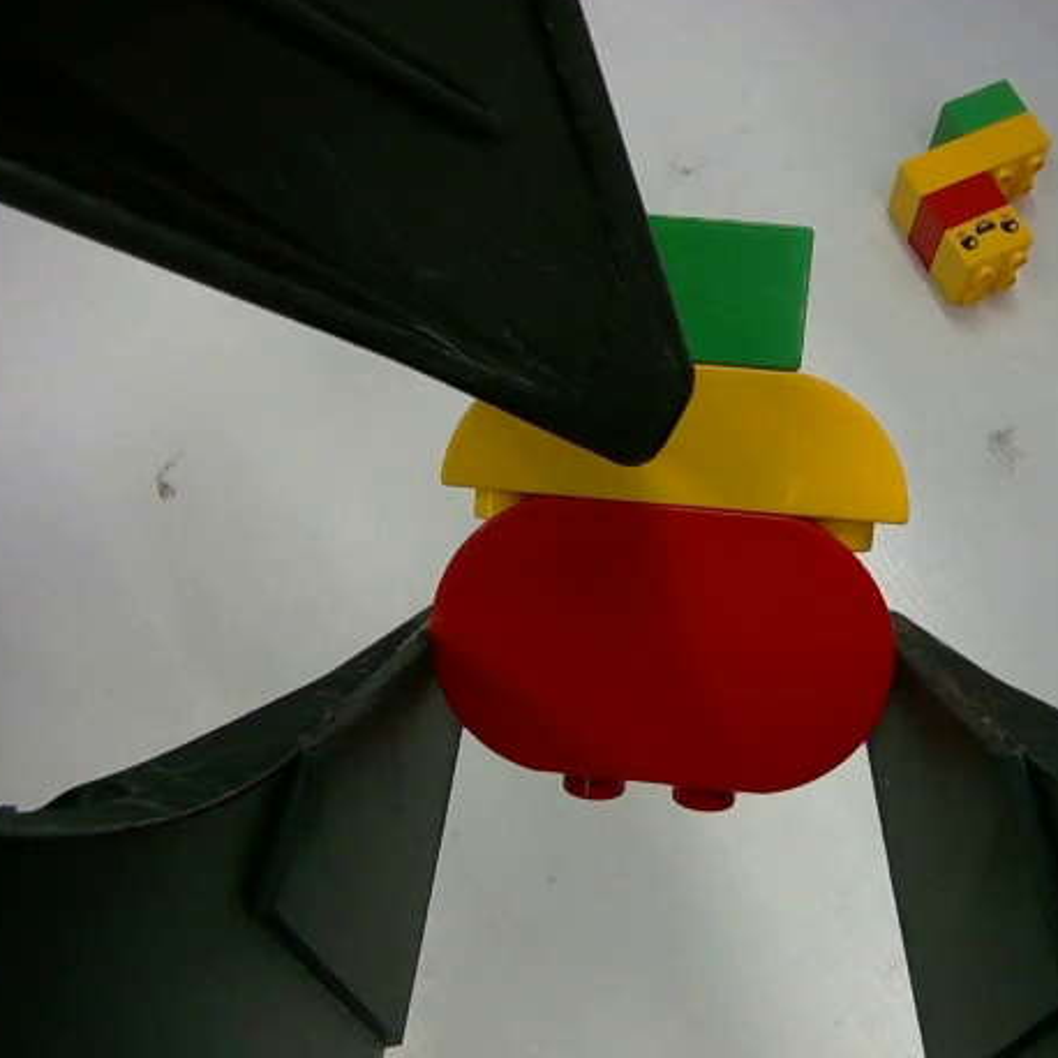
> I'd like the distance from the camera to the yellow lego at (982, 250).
36.7 cm
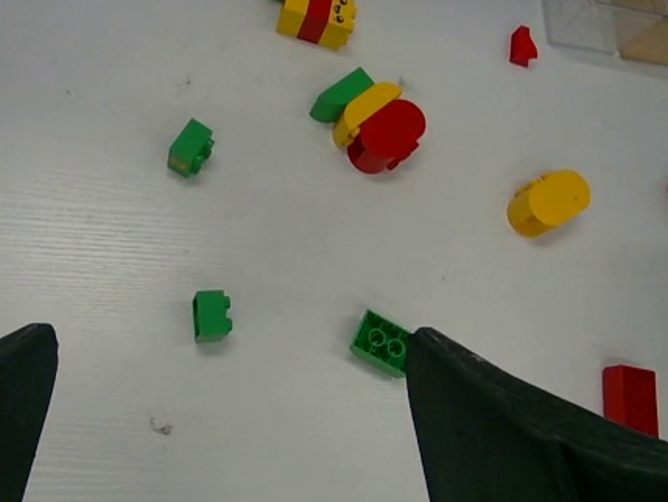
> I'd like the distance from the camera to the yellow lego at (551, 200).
49.3 cm
